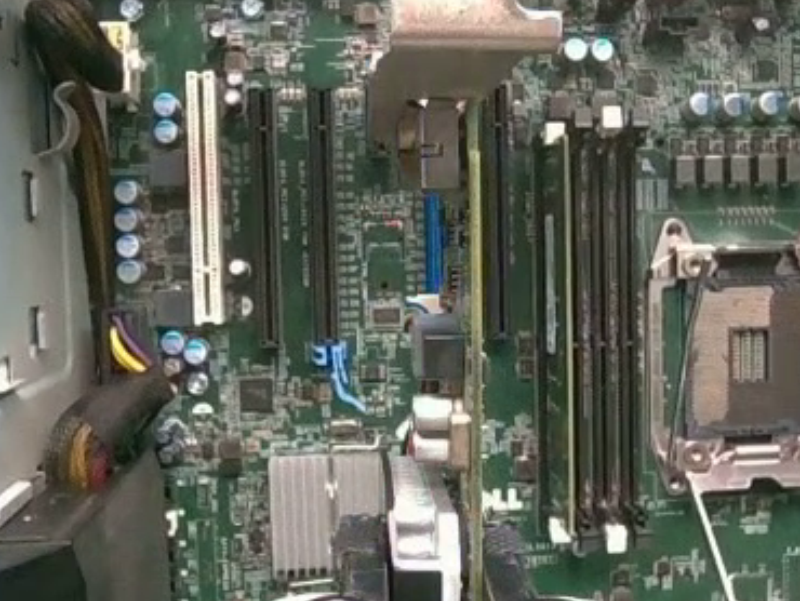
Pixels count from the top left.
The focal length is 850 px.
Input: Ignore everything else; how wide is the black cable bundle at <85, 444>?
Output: 1.9cm
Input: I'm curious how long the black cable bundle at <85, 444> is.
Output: 3.8cm
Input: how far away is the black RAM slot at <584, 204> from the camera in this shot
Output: 30.8cm
